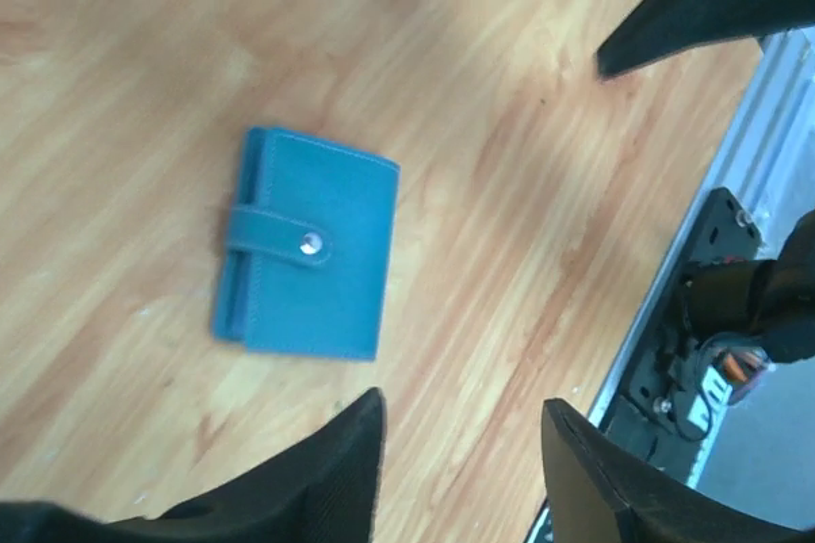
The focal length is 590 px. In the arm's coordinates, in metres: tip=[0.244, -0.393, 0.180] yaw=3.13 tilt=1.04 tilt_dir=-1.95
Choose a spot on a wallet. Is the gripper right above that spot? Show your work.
Wallet: at (302, 280)
Where the gripper would land: (287, 382)
Offset right in the picture ≈ -0.002 m
Offset up in the picture ≈ 0.048 m
Picture right, in the arm's axes = (cos(yaw), sin(yaw)) = (cos(3.13), sin(3.13)) = (-1.000, 0.012)
Picture up, in the arm's axes = (-sin(yaw), cos(yaw)) = (-0.012, -1.000)
Move = offset right · picture right + offset up · picture up = -0.002 · (-1.000, 0.012) + 0.048 · (-0.012, -1.000) = (0.001, -0.048) m
New position = tip + move = (0.244, -0.393) + (0.001, -0.048) = (0.245, -0.441) m
Length of the move = √(0.001² + (-0.048)²) = 0.048 m
Lined up (within 0.02 m)? 0.048 ≥ 0.02, so no
